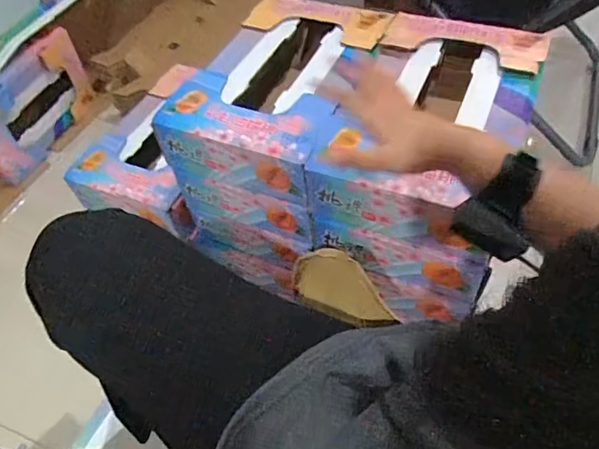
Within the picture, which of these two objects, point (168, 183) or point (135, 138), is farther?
point (135, 138)

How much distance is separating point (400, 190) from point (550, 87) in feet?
3.618

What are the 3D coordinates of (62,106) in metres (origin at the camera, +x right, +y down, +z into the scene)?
(-0.683, -0.341, 1.412)

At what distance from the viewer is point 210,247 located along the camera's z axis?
926 mm

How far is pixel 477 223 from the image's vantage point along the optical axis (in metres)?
0.441

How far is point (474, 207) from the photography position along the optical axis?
0.437 metres

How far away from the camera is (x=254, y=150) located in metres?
0.659

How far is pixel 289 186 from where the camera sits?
2.253ft

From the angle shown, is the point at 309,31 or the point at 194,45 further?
the point at 194,45

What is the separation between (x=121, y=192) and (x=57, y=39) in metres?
0.689

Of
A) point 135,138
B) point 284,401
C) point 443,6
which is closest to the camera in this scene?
point 284,401

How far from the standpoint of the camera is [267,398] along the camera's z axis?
0.403 meters

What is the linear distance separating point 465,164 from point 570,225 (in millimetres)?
108

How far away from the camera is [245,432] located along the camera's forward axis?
392mm

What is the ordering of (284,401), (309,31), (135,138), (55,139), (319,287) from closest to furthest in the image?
(284,401) → (319,287) → (309,31) → (135,138) → (55,139)

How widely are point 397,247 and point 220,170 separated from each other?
0.936 ft

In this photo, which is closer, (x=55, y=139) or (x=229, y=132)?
(x=229, y=132)

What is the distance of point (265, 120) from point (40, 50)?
0.935 metres

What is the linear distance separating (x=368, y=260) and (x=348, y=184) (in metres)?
0.160

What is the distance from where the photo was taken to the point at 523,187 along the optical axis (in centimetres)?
42.4

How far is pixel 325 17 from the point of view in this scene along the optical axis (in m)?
0.856

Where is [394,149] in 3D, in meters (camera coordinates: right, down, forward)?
(0.093, -0.074, 0.471)

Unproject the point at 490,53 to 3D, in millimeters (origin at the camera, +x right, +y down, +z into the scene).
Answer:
(299, -267, 748)
